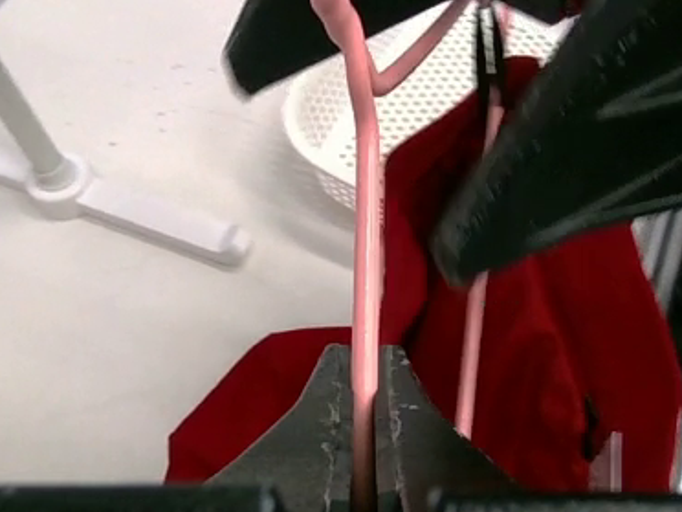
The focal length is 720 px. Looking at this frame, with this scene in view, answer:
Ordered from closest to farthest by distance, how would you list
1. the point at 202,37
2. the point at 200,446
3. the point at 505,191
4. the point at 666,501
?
the point at 666,501, the point at 505,191, the point at 200,446, the point at 202,37

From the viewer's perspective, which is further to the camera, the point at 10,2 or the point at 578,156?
the point at 10,2

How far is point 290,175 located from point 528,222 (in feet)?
1.730

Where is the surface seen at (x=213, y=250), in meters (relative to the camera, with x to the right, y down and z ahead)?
(-0.104, -0.006, 0.589)

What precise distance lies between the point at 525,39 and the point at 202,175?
1.107ft

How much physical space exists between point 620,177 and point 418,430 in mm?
74

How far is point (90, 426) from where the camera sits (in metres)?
0.535

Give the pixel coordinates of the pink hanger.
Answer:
[365, 217]

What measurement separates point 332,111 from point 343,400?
56.1 centimetres

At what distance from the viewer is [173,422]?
535 mm

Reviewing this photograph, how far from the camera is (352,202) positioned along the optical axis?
1.973 ft

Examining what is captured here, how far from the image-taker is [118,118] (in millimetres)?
693

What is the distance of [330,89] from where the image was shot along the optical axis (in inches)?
25.02

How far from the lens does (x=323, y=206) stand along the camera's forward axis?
63.1cm

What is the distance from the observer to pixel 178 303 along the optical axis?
0.587 m

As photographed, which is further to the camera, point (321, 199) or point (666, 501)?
point (321, 199)

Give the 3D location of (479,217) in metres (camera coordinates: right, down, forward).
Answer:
(0.025, -0.007, 0.129)

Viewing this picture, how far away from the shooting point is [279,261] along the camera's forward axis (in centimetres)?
60.3
